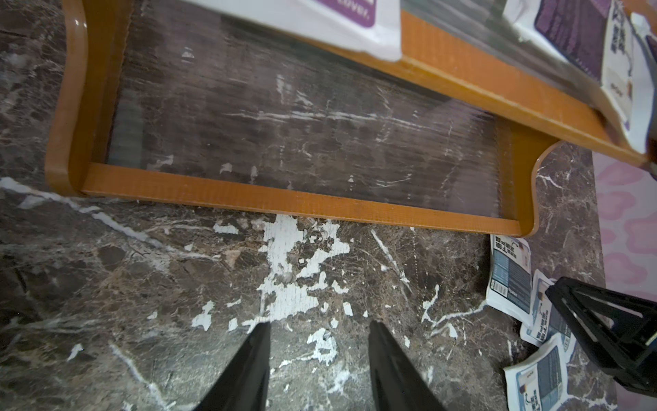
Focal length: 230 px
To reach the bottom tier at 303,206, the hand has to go left.
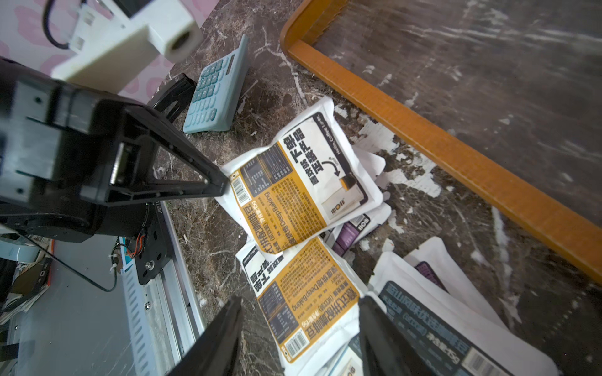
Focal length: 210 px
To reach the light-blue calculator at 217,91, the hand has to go left.
